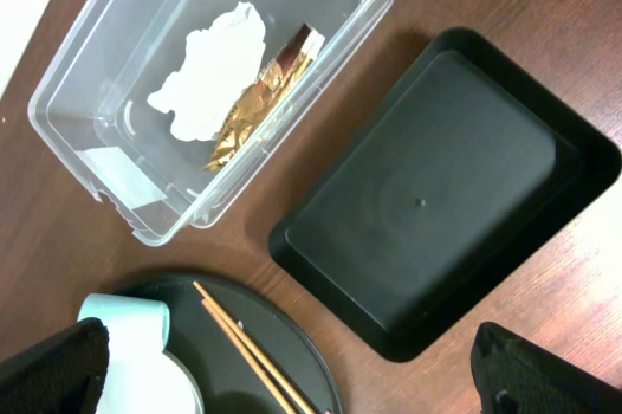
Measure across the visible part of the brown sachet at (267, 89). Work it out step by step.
Actual size ~ 15.7 cm
Opposite edges: (210, 156), (317, 33)
Size in the image = sqrt((317 - 210)**2 + (156 - 33)**2) = 163 px
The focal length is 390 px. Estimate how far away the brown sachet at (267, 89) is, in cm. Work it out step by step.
Depth = focal length * actual size / size in the image = 390 * 15.7 / 163 = 37.6 cm
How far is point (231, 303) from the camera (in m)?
0.450
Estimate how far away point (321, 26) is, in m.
0.379
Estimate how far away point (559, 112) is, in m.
0.328
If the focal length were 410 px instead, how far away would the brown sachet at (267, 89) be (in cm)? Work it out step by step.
Depth = focal length * actual size / size in the image = 410 * 15.7 / 163 = 39.5 cm
